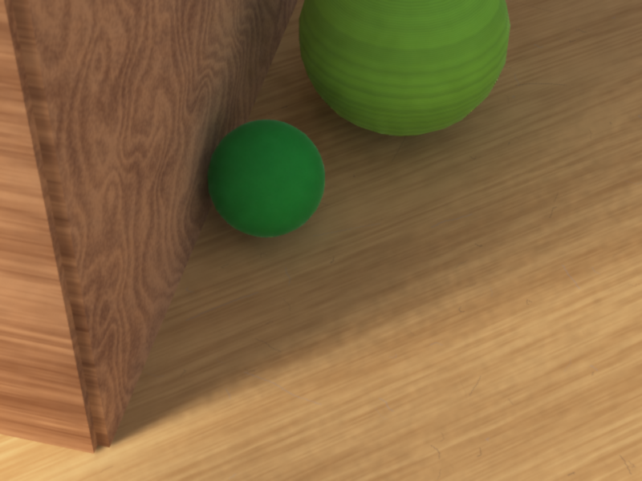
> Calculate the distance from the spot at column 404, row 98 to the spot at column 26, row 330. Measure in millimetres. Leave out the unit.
174
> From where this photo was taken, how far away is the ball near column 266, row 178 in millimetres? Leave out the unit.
476
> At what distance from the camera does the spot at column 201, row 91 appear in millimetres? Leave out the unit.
476
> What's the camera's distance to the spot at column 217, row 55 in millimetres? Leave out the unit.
487
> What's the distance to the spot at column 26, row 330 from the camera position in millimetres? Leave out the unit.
400
